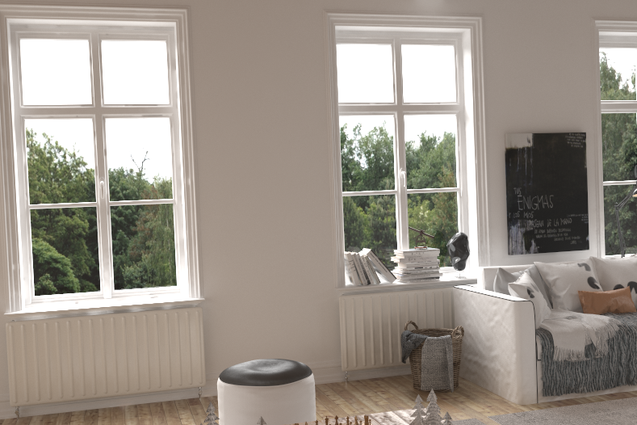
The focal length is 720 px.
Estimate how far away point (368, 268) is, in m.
5.131
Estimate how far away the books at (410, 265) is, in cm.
528.8
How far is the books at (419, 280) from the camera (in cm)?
528.4
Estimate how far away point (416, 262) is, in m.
5.291
